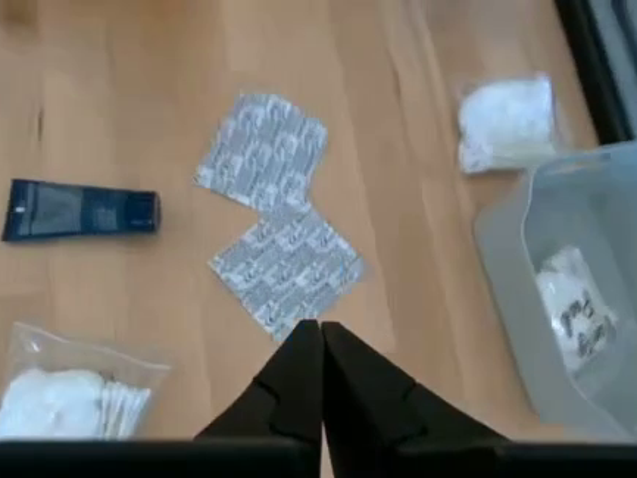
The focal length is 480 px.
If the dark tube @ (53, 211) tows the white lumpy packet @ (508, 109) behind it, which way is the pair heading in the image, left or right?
Left
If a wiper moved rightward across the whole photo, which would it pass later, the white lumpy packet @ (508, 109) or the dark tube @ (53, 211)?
The white lumpy packet
